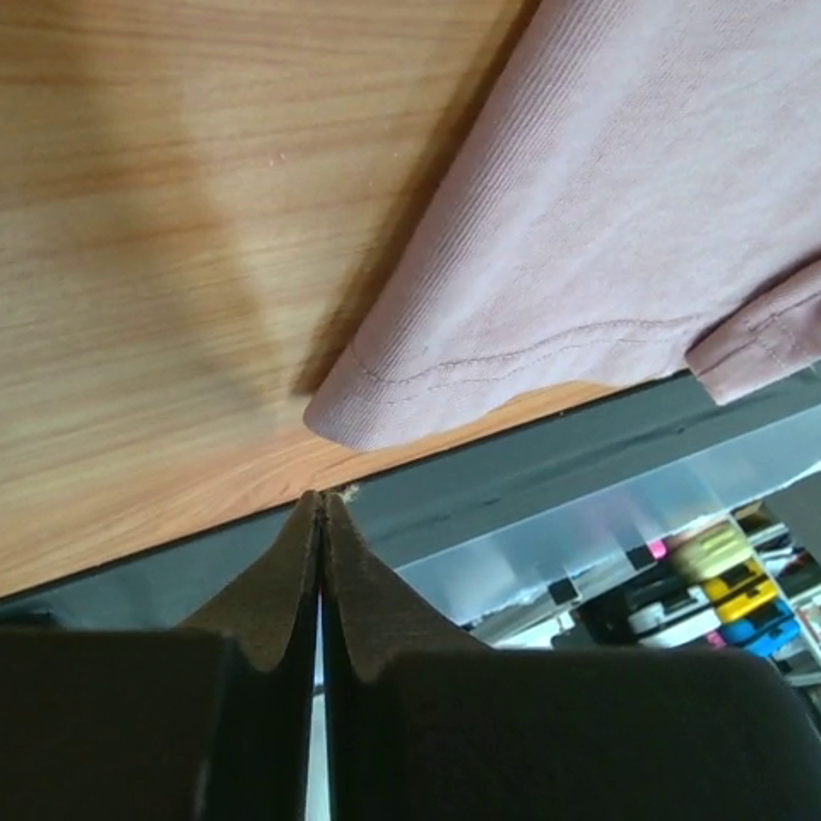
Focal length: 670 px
The lateral offset of the pink cloth near (x=645, y=209) from the gripper fingertips is 60 mm to the right.
The forward distance from the fingertips along the gripper's pointing direction to the pink cloth near (x=645, y=209) is 27 mm.
